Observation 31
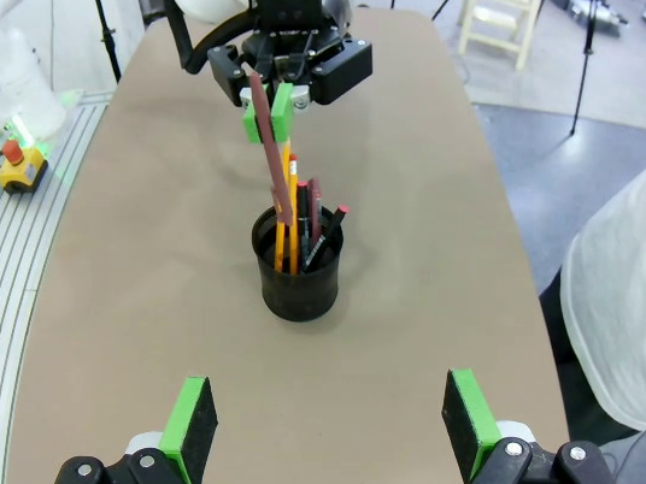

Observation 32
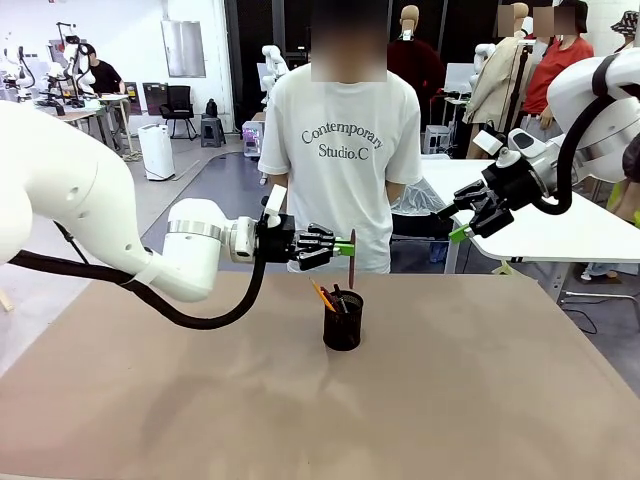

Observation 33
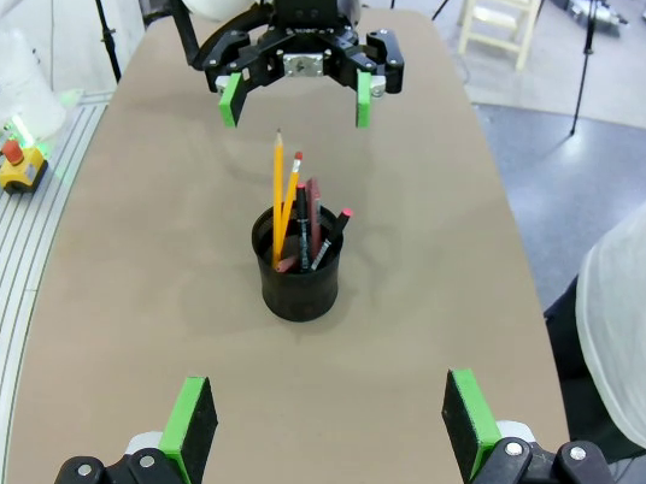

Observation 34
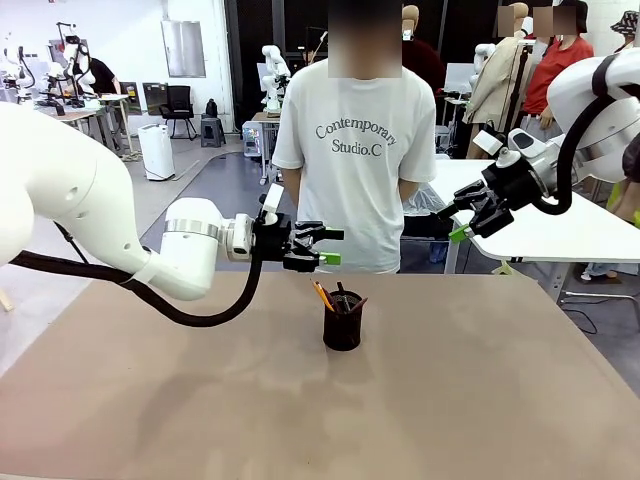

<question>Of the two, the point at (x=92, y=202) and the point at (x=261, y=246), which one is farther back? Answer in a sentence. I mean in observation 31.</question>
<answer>That would be the point at (x=92, y=202).</answer>
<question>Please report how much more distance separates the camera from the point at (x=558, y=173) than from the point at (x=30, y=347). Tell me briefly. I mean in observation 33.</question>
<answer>Estimated 153.4 centimeters.</answer>
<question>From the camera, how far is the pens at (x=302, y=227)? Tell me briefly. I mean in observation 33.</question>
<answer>Approximately 41.1 centimeters.</answer>
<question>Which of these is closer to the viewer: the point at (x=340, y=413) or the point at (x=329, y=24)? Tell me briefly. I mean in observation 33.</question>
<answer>The point at (x=329, y=24), I think.</answer>
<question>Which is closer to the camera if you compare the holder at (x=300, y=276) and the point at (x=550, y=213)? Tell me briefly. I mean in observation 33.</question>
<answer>Should be the holder at (x=300, y=276).</answer>
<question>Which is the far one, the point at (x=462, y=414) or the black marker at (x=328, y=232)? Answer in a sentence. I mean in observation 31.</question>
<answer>The black marker at (x=328, y=232) is further away.</answer>
